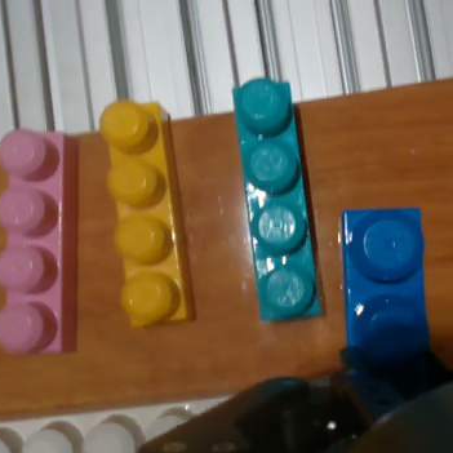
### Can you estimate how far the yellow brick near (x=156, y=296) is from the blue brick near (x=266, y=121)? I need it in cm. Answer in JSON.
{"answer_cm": 10.5}

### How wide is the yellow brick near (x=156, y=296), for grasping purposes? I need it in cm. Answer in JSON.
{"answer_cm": 3.4}

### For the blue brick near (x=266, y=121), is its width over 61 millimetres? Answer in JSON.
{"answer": false}

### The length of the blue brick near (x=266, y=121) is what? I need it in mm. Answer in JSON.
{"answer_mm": 119}

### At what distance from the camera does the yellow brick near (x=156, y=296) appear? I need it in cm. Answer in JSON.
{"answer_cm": 30.0}

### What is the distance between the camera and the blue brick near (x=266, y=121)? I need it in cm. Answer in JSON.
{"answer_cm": 28.9}

